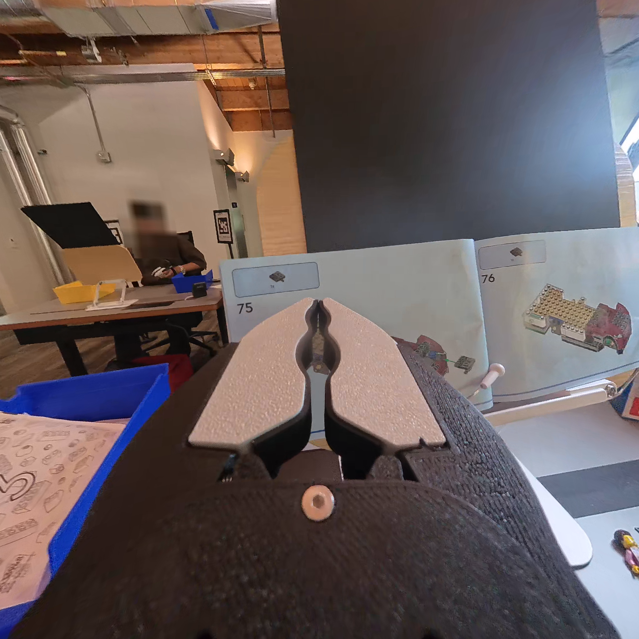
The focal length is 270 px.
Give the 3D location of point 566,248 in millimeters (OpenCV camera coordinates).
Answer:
(199, -57, 215)

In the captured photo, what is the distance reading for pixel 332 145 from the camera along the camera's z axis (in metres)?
0.190

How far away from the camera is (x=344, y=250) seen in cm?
17.8

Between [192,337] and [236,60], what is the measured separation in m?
3.720

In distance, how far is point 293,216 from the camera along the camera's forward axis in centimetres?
18.8

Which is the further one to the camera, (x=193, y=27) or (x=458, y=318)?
(x=193, y=27)

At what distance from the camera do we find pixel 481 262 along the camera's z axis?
20.3cm

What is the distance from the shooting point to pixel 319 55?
0.188 metres

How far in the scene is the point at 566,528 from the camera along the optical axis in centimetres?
26.6

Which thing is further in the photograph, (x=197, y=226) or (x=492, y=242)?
(x=197, y=226)

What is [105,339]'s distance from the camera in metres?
2.989

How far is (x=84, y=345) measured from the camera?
2836mm

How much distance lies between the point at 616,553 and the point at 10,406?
0.734 metres

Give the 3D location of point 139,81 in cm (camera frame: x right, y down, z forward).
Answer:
(-229.0, -303.5, 341.3)

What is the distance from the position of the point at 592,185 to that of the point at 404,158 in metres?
0.177

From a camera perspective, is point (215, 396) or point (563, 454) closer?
point (215, 396)

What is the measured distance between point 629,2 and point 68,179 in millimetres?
7076
